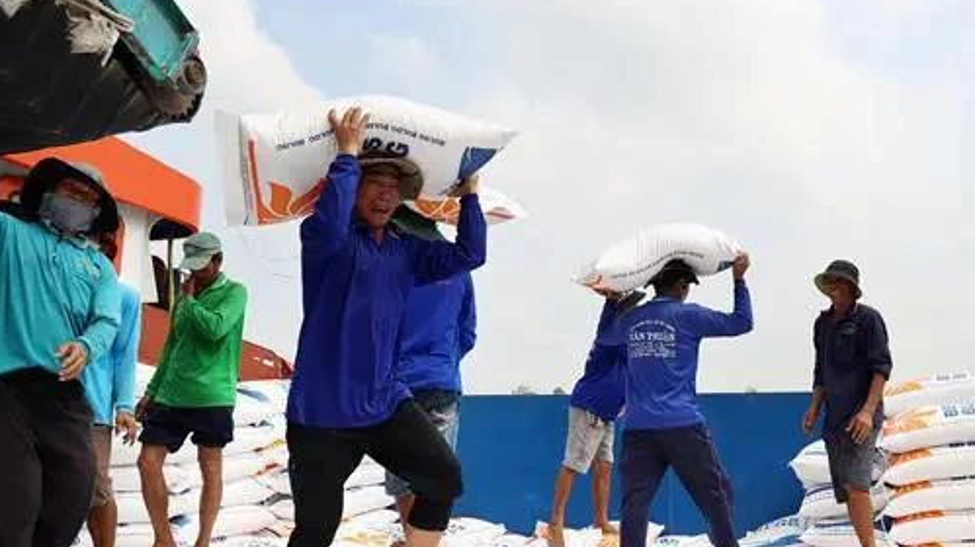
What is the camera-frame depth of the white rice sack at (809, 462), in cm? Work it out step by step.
Edge pixels: (805, 446), (819, 488)
True size across the view ≈ 22.8 cm
Apparent size = √((819 - 805)² + (488 - 446)²) = 44 px
Focal length ≈ 970 px
Depth = focal length · true size / apparent size = 970 · 22.8 / 44 = 502.6 cm
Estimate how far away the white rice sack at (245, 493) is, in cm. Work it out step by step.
Edge pixels: (222, 496), (275, 490)
True size across the view ≈ 26.4 cm
Apparent size = √((275 - 222)² + (496 - 490)²) = 53 px
Depth = focal length · true size / apparent size = 970 · 26.4 / 53 = 483.2 cm
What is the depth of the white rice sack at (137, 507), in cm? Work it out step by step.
Edge pixels: (119, 507), (197, 503)
True size across the view ≈ 34.6 cm
Apparent size = √((197 - 119)² + (507 - 503)²) = 78 px
Depth = focal length · true size / apparent size = 970 · 34.6 / 78 = 430.3 cm
